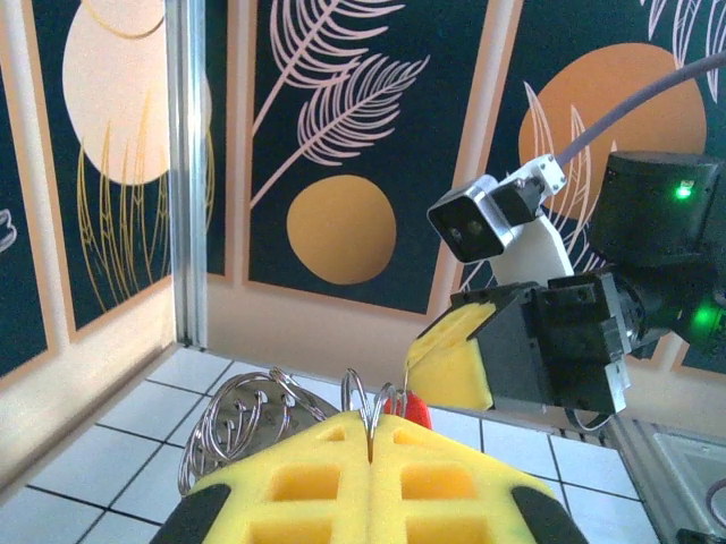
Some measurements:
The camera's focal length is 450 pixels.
Which sits closer to the camera, pixel x=261, y=513 or pixel x=484, y=445, in this frame?
Pixel x=261, y=513
Say which is nearer to the lens: pixel x=281, y=236 or pixel x=683, y=245.
Pixel x=683, y=245
What distance separates pixel x=76, y=401 from the camera in inches?
About 22.8 inches
Please report how much more distance separates the camera from pixel x=394, y=49 than from pixel x=719, y=322. Use inches.
About 13.4 inches
Distance, pixel x=281, y=236 to pixel x=719, y=322 in inches?
About 23.1 inches
